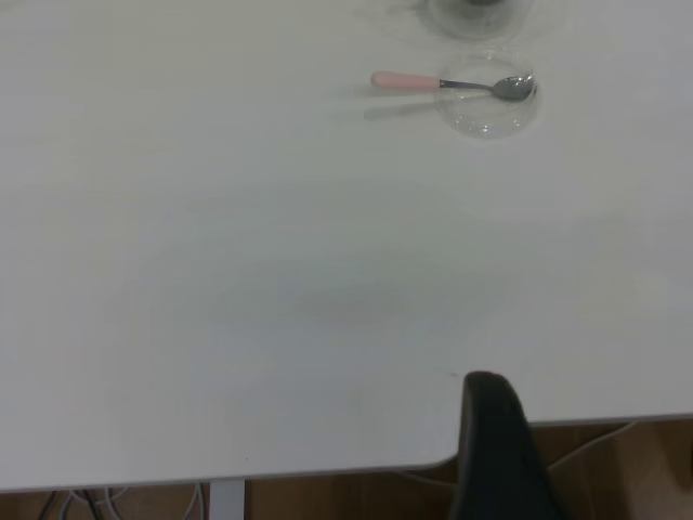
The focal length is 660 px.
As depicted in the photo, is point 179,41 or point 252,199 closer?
point 252,199

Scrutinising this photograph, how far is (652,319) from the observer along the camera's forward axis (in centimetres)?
48.8

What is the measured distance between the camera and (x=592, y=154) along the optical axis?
1.798 ft

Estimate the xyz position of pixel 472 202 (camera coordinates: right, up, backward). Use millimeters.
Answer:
(95, 53, -530)

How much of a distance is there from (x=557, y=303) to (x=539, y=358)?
4.5 cm

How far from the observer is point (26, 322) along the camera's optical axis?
1.600 ft

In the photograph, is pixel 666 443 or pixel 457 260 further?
pixel 666 443

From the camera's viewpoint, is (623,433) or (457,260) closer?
(457,260)

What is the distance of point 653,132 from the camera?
1.825 feet

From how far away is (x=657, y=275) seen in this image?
502mm

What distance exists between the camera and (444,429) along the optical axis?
455mm

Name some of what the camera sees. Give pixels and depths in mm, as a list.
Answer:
- spoon (405, 79): 553 mm

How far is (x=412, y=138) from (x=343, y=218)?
0.312ft

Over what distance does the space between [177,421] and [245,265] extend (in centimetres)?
12.4

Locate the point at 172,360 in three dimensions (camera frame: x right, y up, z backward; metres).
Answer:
(-0.129, -0.066, -0.475)

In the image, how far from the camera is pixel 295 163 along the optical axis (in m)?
0.546

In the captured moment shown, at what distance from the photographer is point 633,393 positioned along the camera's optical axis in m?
0.465

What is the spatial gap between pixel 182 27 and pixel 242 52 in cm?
6.3
